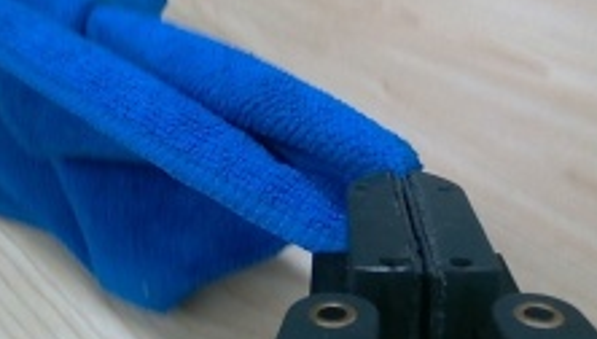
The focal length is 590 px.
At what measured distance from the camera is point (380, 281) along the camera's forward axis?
2.97 inches

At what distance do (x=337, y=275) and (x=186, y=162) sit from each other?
0.052m

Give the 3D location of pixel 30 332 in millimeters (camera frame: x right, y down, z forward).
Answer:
(-90, 55, 204)

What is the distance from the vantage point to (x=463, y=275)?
73mm

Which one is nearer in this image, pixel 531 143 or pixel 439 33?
pixel 531 143

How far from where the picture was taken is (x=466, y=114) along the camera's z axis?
25.0cm

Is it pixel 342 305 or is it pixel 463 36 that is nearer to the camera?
pixel 342 305

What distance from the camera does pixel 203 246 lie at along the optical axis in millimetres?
193

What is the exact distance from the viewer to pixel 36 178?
22.9 centimetres

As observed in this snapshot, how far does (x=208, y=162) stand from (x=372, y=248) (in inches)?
2.08

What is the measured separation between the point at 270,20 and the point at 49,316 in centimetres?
18.6

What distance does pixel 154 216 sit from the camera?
0.194 meters

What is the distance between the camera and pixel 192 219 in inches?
7.62

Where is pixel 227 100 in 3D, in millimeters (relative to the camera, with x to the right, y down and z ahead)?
(-16, -16, 135)

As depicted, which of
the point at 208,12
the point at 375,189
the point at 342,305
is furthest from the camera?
the point at 208,12

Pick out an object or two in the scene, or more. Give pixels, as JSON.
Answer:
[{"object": "blue cloth", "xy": [116, 90]}]

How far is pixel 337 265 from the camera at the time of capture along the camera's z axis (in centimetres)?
8.7

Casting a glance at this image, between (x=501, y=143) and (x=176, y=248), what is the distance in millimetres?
135
